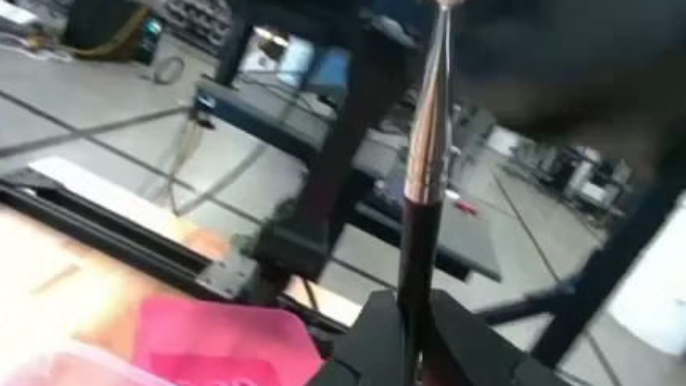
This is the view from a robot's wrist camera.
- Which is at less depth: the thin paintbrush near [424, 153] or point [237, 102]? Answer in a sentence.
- Between the thin paintbrush near [424, 153] and point [237, 102], the one more in the foreground is the thin paintbrush near [424, 153].
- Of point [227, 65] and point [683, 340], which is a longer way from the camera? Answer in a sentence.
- Ranking point [227, 65] and point [683, 340] by depth, the farther comes out as point [683, 340].
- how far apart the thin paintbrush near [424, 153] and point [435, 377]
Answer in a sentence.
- Between the thin paintbrush near [424, 153] and point [435, 377], the distance is 3.8 cm.
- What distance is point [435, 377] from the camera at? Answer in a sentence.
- As far as I can tell, point [435, 377] is 8.3 cm from the camera.
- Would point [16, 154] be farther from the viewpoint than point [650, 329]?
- No
